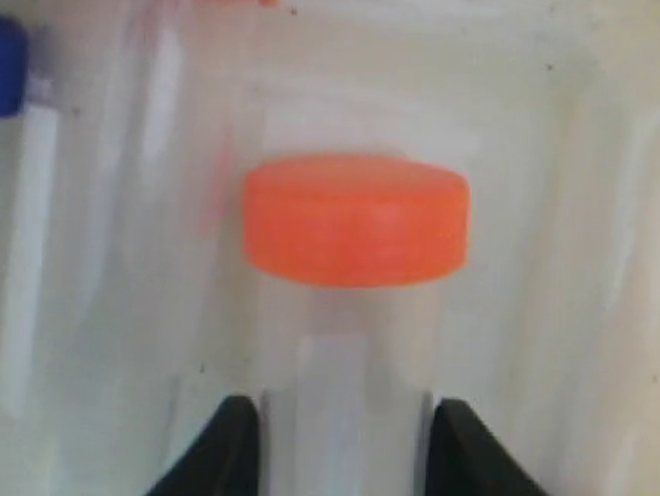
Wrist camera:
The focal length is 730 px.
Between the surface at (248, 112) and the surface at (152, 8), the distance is 2.1cm.
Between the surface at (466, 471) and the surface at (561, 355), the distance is 5.4cm.
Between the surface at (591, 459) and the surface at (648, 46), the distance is 7.8cm.
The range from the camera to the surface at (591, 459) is 14.3cm.
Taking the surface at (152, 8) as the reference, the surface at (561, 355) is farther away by 2.2cm.
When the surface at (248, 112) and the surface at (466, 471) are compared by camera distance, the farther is the surface at (248, 112).
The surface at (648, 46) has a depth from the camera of 12.8cm.
